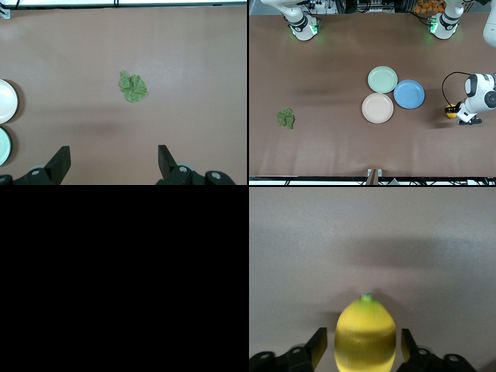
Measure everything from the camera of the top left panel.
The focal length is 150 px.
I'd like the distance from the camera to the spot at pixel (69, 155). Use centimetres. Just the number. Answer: 14.9
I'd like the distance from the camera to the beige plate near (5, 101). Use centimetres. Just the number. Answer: 64.3
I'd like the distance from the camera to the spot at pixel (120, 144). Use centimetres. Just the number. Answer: 63.8
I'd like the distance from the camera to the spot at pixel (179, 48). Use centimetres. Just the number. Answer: 62.1
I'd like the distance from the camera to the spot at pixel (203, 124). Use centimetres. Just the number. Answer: 62.3
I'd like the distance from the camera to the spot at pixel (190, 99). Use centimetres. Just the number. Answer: 62.3
